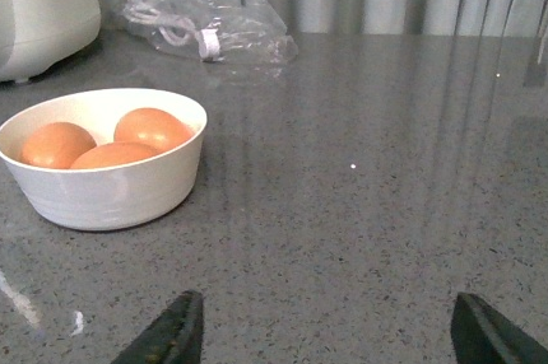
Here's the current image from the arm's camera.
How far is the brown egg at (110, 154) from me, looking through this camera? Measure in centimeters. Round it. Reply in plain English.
27 cm, roughly.
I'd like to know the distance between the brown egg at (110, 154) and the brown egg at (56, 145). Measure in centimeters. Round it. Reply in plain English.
The distance is about 4 cm.
